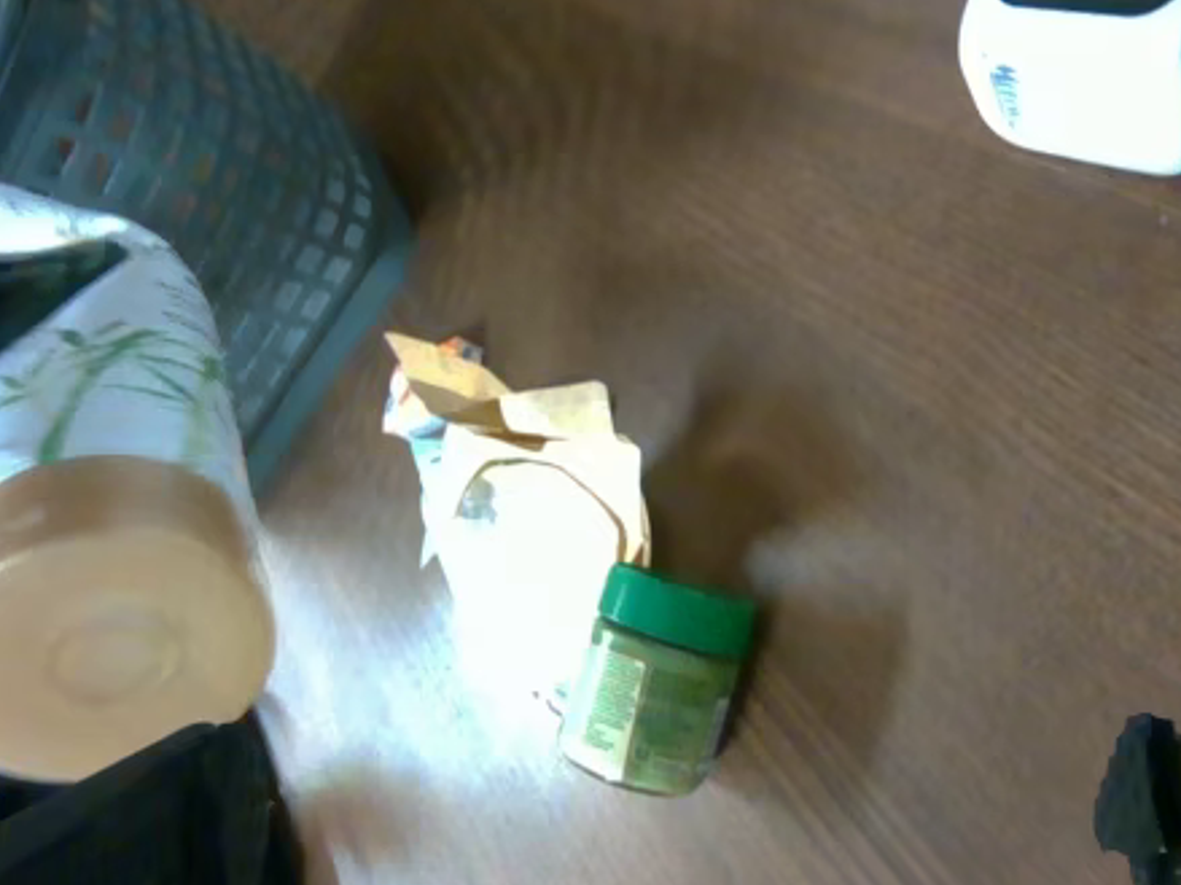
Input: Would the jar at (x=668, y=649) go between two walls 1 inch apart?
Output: No
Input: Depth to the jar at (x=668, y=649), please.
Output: 13.7 inches
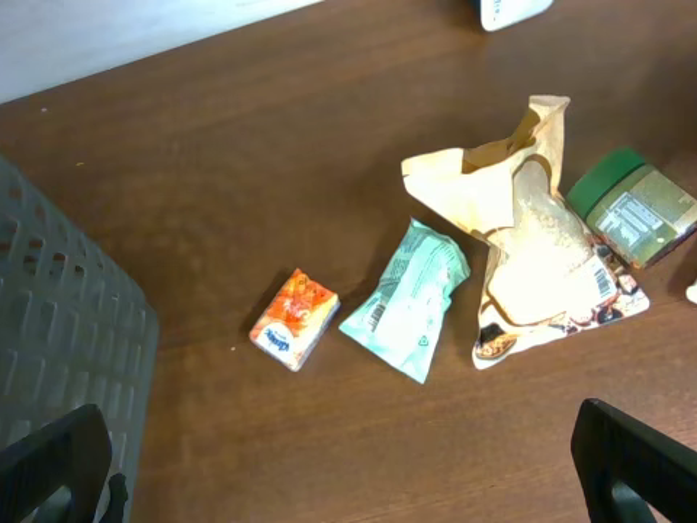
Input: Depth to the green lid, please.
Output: 14.7 inches
